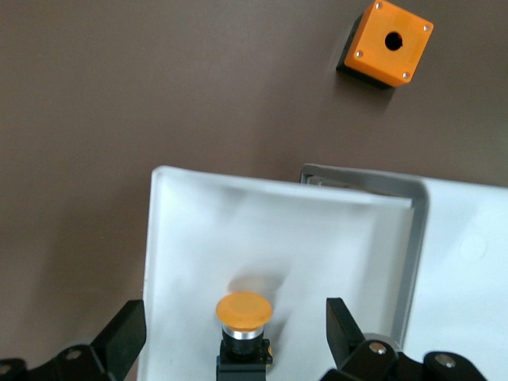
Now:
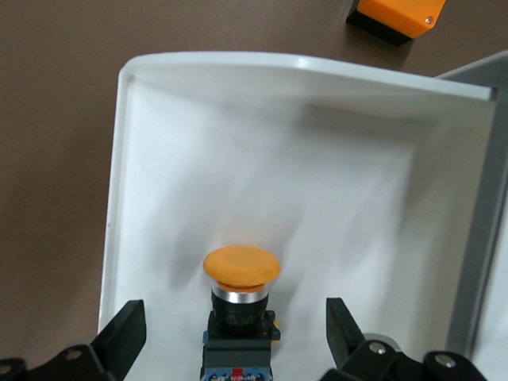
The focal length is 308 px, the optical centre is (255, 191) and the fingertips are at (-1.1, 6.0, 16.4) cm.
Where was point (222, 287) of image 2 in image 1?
[229, 328]
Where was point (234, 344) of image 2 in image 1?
[239, 368]
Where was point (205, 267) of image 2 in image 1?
[217, 312]
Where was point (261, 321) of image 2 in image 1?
[259, 349]
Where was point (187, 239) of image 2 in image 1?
[204, 287]
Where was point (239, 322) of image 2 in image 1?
[242, 352]
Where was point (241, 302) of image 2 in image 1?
[243, 338]
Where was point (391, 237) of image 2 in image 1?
[358, 281]
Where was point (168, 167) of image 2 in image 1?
[189, 236]
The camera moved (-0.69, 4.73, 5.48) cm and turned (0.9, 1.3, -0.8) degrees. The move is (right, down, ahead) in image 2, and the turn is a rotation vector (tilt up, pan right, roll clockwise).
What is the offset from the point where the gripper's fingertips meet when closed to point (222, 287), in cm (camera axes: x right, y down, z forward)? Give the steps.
Same point in image 1: (229, 328)
Lens distortion: small
Without the rotation = (229, 328) rotated by (-0.9, -1.3, 0.8) degrees = (220, 334)
Parallax in y = 334 - 287 = 47 px
Pixels from centre = 334 - 191 = 143 px
Depth = (focal length * move down - pixels from centre * move ahead) / parallax = (308 * 4.73 - 143 * 5.48) / 47 = (1456.84 - 783.64) / 47 = 673.2 / 47 = 14.3 cm
Right of the camera = (x - centre x) * depth / focal length = (222 - 255) * 14.3 / 308 = -1.5 cm
Down from the camera = (y - centre y) * depth / focal length = (287 - 191) * 14.3 / 308 = 4.5 cm
Offset = (right, down, depth) - fingertips = (-1.5, 4.5, 14.3) - (-1.1, 6.0, 16.4) = (-0.4, -1.5, -2.1) cm
Would the fingertips close on that exact spot? maybe
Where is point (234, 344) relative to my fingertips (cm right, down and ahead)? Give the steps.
Same point in image 1: (239, 368)
Lens distortion: small
Without the rotation = (239, 368) rotated by (-0.9, -1.3, 0.8) degrees = (229, 374)
Parallax in y = 374 - 344 = 30 px
Pixels from centre = 374 - 191 = 183 px
Depth = (focal length * move down - pixels from centre * move ahead) / parallax = (308 * 4.73 - 183 * 5.48) / 30 = (1456.84 - 1002.84) / 30 = 454 / 30 = 15.1 cm
Right of the camera = (x - centre x) * depth / focal length = (234 - 255) * 15.1 / 308 = -1.0 cm
Down from the camera = (y - centre y) * depth / focal length = (344 - 191) * 15.1 / 308 = 7.5 cm
Offset = (right, down, depth) - fingertips = (-1.0, 7.5, 15.1) - (-1.1, 6.0, 16.4) = (0.1, 1.5, -1.3) cm
Would the fingertips close on that exact spot? maybe
